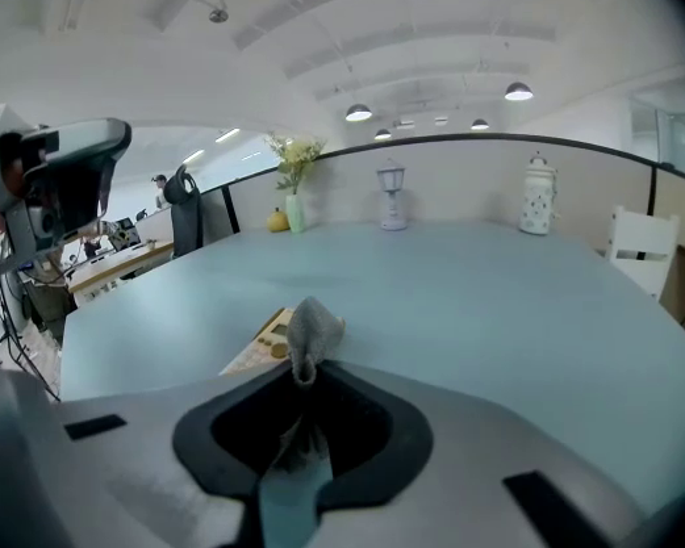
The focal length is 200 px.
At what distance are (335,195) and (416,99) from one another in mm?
6174

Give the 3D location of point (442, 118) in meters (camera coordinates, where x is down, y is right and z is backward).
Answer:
(-4.166, 2.907, -4.392)

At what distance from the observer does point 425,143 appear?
1.654 ft

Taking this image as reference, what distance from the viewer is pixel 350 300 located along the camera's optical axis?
25.7 centimetres

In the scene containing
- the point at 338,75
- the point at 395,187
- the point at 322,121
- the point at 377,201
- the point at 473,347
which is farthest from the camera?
the point at 322,121

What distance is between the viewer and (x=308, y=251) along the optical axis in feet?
1.492

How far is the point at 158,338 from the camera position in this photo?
199 millimetres

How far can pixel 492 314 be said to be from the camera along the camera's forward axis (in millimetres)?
195

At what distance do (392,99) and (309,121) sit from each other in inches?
101.30

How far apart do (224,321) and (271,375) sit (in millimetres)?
196

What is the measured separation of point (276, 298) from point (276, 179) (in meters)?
0.618

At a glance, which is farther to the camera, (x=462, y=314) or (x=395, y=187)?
(x=395, y=187)

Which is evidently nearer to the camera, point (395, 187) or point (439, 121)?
point (395, 187)

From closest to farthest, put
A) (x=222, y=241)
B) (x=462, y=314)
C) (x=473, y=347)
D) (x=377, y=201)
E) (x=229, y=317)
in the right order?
(x=473, y=347) → (x=462, y=314) → (x=229, y=317) → (x=377, y=201) → (x=222, y=241)

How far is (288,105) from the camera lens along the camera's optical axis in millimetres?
3146

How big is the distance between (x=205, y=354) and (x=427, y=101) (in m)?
6.795

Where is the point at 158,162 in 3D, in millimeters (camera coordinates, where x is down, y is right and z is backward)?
(-2723, -4445, -3189)

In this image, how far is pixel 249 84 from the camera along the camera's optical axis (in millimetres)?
2198

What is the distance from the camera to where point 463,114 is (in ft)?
13.603

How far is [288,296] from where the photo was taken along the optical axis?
0.280 m

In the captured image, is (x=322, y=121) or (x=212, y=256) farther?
(x=322, y=121)

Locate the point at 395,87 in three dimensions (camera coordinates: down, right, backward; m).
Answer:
(-4.647, 1.508, -3.832)

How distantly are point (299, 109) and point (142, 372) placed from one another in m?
5.020
